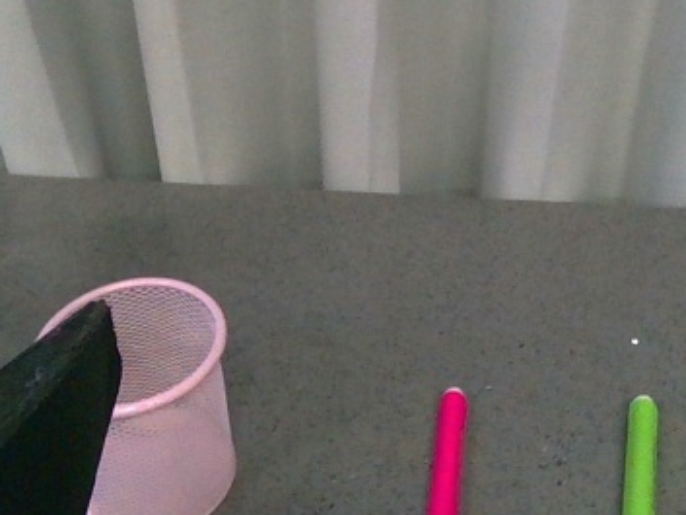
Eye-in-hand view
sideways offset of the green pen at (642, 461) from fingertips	right 139 millimetres
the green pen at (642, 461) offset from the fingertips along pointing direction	192 millimetres
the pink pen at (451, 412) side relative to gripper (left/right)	right
